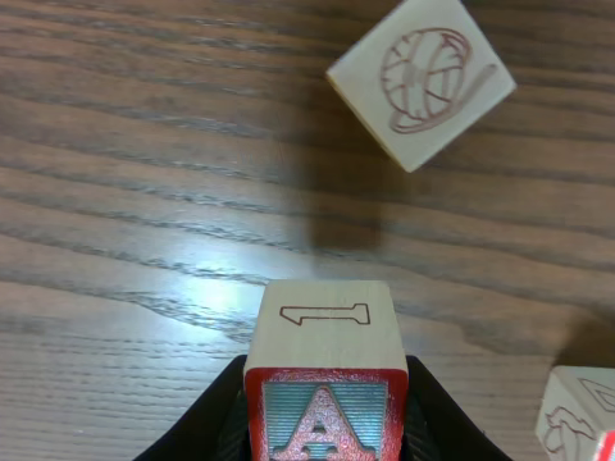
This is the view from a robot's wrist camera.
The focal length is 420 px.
**How far is the surface at column 89, row 351 to the surface at column 605, row 421?
A) 0.022 meters
B) 0.084 meters
C) 0.166 meters
D) 0.043 meters**
C

**Camera-wise, the surface at column 167, row 55 or the surface at column 89, row 351, which is closer?
A) the surface at column 89, row 351
B) the surface at column 167, row 55**
B

**Estimate the true distance between the surface at column 167, row 55 and the surface at column 33, row 167.
A) 0.119 meters
B) 0.054 meters
C) 0.080 meters**
B

**Depth of the surface at column 108, row 85 from the viewer?
A) 0.121 meters
B) 0.073 meters**
A

**Along the viewing direction, how far away is the surface at column 410, row 279?
A) 1.396 meters
B) 0.641 meters
C) 0.135 meters
D) 0.294 meters**
C

**If I'm looking through this camera, how far away is the surface at column 33, row 167?
A) 0.062 meters
B) 0.129 meters**
B

**How much distance lies between the surface at column 410, row 279 and the surface at column 108, row 85, point to point?
A) 0.109 meters
B) 0.186 meters**
A

